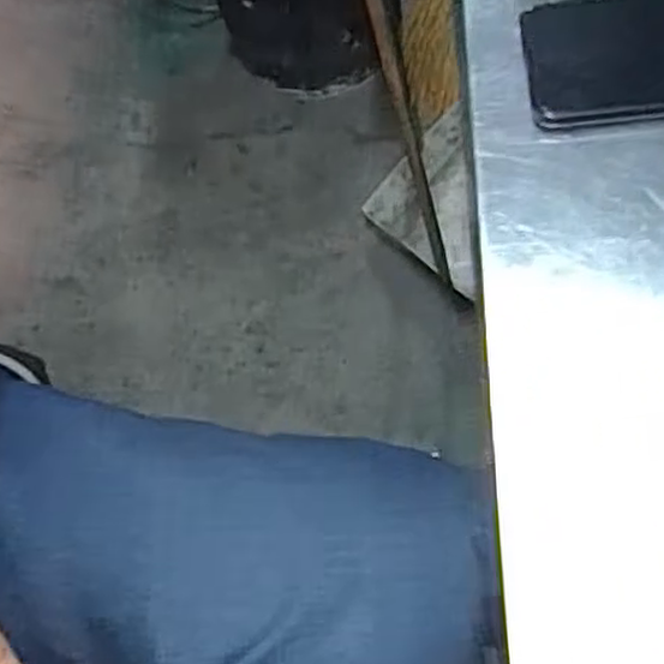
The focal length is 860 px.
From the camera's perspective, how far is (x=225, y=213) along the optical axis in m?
1.320

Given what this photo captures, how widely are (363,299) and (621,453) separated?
33.37 inches

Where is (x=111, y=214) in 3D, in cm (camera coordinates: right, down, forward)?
(-33.7, -18.3, 135.9)

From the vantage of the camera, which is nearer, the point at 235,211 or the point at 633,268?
the point at 633,268

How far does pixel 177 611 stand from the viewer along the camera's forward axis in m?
0.321

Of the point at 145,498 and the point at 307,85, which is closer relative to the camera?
the point at 145,498

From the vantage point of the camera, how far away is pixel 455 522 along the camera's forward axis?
350 mm

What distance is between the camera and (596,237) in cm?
40.6

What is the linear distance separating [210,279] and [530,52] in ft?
2.968

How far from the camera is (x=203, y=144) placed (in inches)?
53.58

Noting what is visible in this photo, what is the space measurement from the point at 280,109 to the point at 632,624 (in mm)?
1189

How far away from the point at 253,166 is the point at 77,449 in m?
1.014

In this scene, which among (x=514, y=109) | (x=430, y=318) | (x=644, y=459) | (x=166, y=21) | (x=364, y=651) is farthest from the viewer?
(x=166, y=21)

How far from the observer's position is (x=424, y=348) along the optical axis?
1161 mm

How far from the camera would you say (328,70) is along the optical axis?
1333 mm

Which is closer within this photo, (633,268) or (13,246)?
(633,268)

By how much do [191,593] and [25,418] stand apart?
0.107m

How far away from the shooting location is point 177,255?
4.342 ft

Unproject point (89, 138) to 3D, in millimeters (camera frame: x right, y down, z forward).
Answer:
(-386, -311, 1409)

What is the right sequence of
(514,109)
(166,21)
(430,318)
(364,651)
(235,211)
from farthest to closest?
(166,21) → (235,211) → (430,318) → (514,109) → (364,651)

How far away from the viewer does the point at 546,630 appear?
0.344 meters

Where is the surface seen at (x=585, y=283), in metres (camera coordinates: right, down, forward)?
(0.120, -0.023, 0.399)

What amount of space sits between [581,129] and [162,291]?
950 mm
